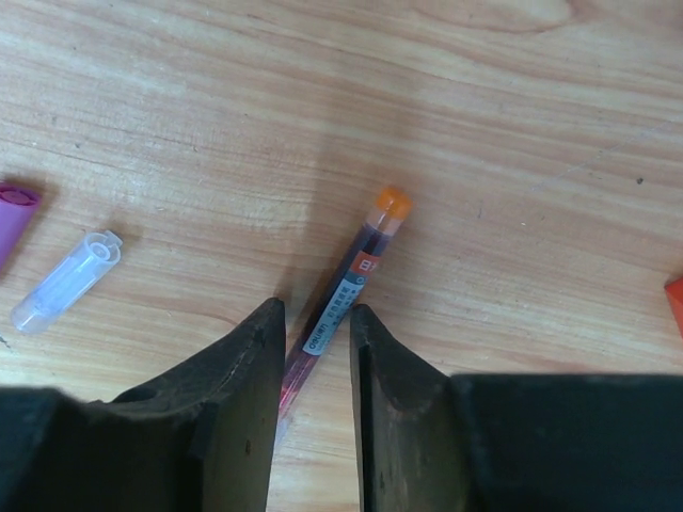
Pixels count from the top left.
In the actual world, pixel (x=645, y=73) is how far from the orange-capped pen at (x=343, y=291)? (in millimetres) 101 millimetres
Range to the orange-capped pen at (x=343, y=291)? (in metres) 0.143 metres
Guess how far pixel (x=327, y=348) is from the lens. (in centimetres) 15.9 centimetres
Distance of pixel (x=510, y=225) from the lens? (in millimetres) 138 millimetres
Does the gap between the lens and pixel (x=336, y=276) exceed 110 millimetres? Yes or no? Yes
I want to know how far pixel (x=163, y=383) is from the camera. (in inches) 3.2 inches
